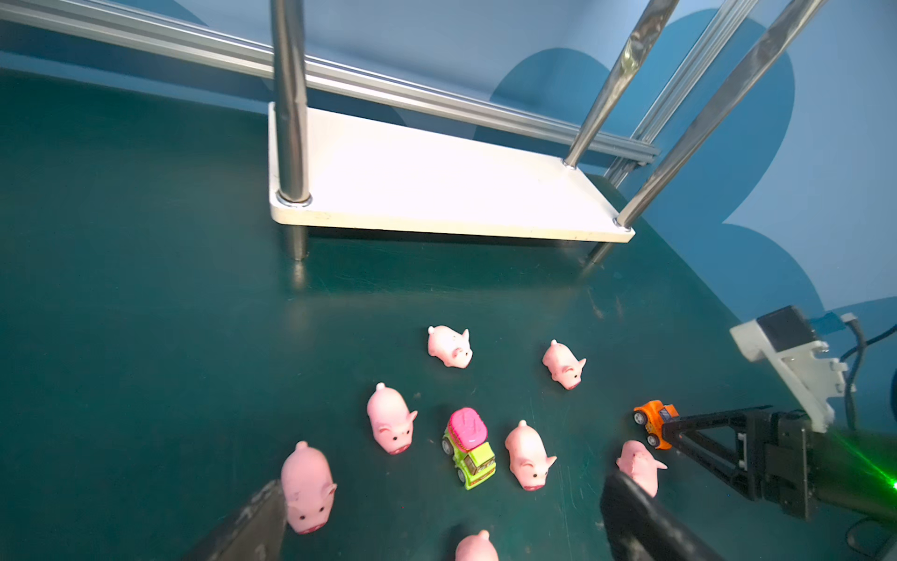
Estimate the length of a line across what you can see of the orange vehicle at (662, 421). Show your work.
Real size: about 3.5 cm
Edges: (647, 431), (677, 412)
Apparent size = sqrt((677 - 647)^2 + (431 - 412)^2) = 36 px
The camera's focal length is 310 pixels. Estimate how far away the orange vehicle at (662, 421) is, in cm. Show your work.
Depth = focal length * real size / apparent size = 310 * 3.5 / 36 = 30.1 cm
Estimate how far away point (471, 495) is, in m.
0.249
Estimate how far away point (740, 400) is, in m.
0.433
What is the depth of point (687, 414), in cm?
38.2
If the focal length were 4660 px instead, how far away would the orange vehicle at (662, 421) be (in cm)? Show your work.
Depth = focal length * real size / apparent size = 4660 * 3.5 / 36 = 453.1 cm
